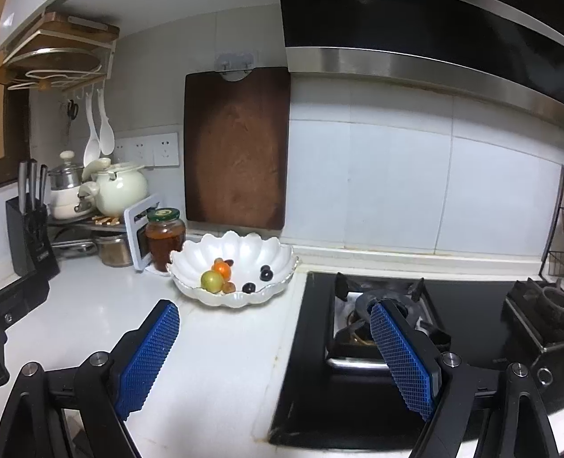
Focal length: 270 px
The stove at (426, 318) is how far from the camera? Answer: 41.9 cm
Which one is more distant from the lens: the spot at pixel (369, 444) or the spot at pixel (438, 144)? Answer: the spot at pixel (438, 144)
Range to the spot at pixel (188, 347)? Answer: 41.6 cm
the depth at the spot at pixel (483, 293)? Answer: 53.7 cm
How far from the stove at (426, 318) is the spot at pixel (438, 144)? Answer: 40.9 cm
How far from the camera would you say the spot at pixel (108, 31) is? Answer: 43.1 cm
